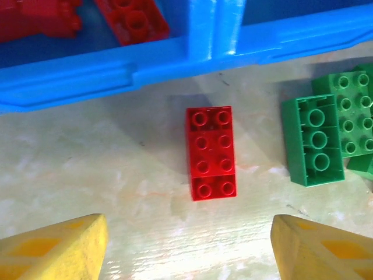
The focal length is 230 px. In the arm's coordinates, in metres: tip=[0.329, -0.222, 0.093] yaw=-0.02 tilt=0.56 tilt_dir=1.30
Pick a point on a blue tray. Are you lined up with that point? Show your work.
Blue tray: pixel (117, 70)
Going straight down, the gripper lands at: (174, 182)
Offset right in the picture ≈ -0.033 m
Offset up in the picture ≈ 0.064 m
Picture right, in the arm's axes = (cos(yaw), sin(yaw)) = (cos(-0.02), sin(-0.02)) = (1.000, -0.020)
Picture up, in the arm's axes = (-sin(yaw), cos(yaw)) = (0.020, 1.000)
Move = offset right * picture right + offset up * picture up = -0.033 * (1.000, -0.020) + 0.064 * (0.020, 1.000) = (-0.032, 0.065) m
New position = tip + move = (0.329, -0.222) + (-0.032, 0.065) = (0.297, -0.157) m
Length of the move = sqrt((-0.032)^2 + 0.065^2) = 0.072 m
Lined up (within 0.02 m)? 0.072 >= 0.02, so no
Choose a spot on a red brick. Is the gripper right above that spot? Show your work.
Red brick: pixel (211, 153)
Going straight down, the gripper lands at: (174, 182)
Offset right in the picture ≈ 0.024 m
Offset up in the picture ≈ 0.022 m
Picture right, in the arm's axes = (cos(yaw), sin(yaw)) = (cos(-0.02), sin(-0.02)) = (1.000, -0.020)
Picture up, in the arm's axes = (-sin(yaw), cos(yaw)) = (0.020, 1.000)
Move = offset right * picture right + offset up * picture up = 0.024 * (1.000, -0.020) + 0.022 * (0.020, 1.000) = (0.024, 0.022) m
New position = tip + move = (0.329, -0.222) + (0.024, 0.022) = (0.353, -0.200) m
Length of the move = sqrt(0.024^2 + 0.022^2) = 0.033 m
Lined up (within 0.02 m)? 0.033 >= 0.02, so no
